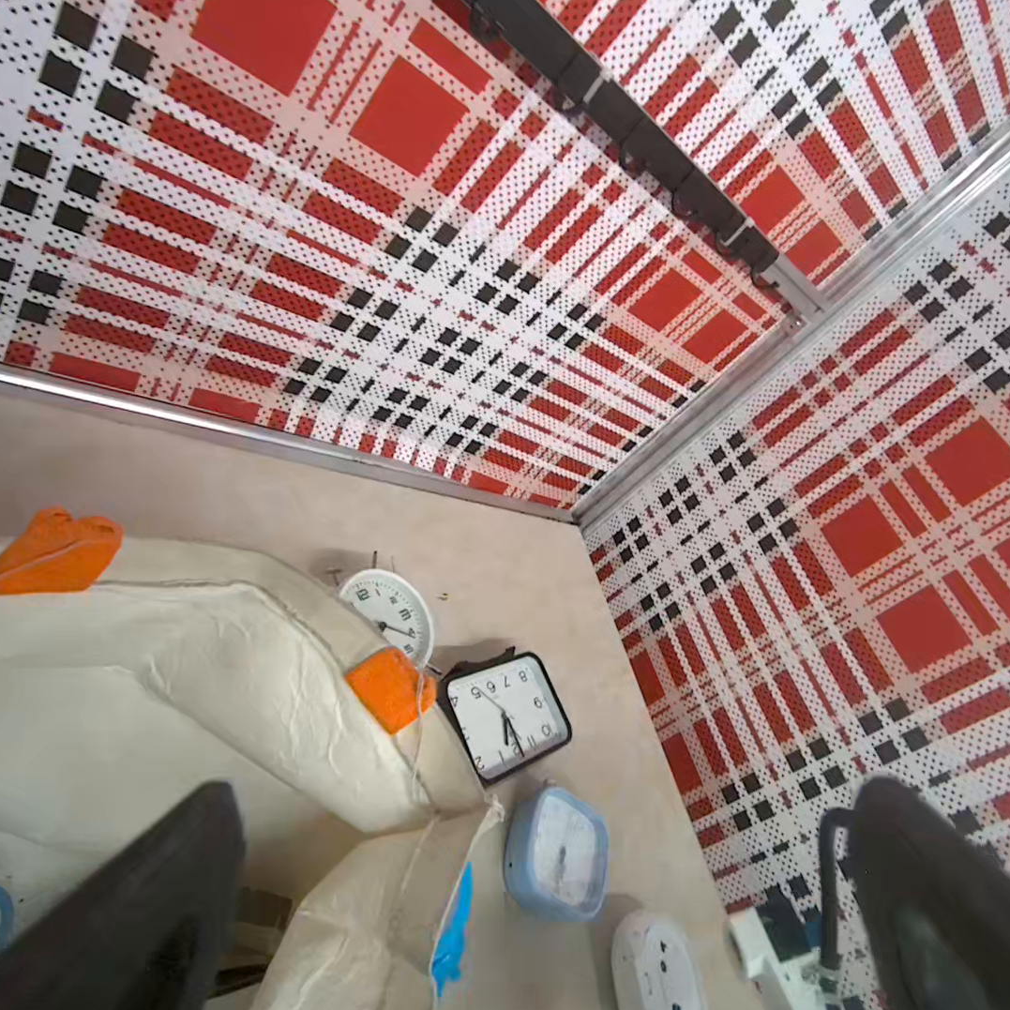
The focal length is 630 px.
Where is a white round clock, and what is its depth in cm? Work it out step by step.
Position in the image: (376, 591)
Edges: (356, 574), (433, 645)
Apparent size = sqrt((433 - 356)**2 + (645 - 574)**2) = 105 px
Physical size ~ 9.5 cm
Distance from the camera = focal length * physical size / apparent size = 630 * 9.5 / 105 = 57.0 cm
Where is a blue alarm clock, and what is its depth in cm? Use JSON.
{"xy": [557, 845], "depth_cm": 57.2}
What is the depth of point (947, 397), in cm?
71.6
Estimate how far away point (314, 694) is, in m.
0.334
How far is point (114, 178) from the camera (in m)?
0.467
